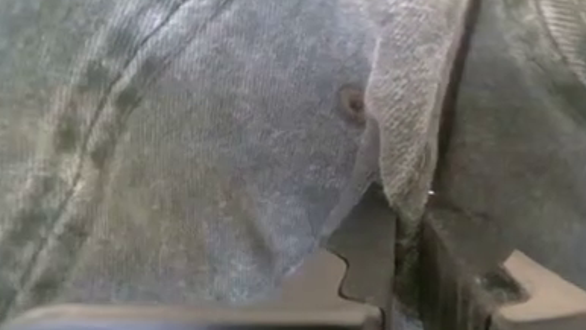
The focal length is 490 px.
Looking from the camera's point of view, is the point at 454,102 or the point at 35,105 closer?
the point at 454,102

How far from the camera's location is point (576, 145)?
100 mm

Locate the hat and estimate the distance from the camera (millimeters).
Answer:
(246, 78), 115 millimeters

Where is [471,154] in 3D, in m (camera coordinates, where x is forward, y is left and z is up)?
(0.108, -0.041, 0.002)

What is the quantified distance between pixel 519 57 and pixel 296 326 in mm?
82

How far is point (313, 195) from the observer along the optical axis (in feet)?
0.400

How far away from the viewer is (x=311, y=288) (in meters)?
0.064

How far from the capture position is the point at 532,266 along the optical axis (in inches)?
2.67

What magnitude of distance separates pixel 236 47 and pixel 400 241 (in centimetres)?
5.7

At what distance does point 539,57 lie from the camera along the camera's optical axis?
9.3cm

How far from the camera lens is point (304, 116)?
0.380 ft

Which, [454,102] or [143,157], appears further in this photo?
[143,157]

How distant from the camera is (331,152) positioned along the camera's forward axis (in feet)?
0.384

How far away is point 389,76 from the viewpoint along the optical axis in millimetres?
96

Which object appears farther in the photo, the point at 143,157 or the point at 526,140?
the point at 143,157

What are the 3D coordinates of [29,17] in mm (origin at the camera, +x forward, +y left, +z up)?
(119, 60, 34)

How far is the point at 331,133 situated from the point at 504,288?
0.061 m
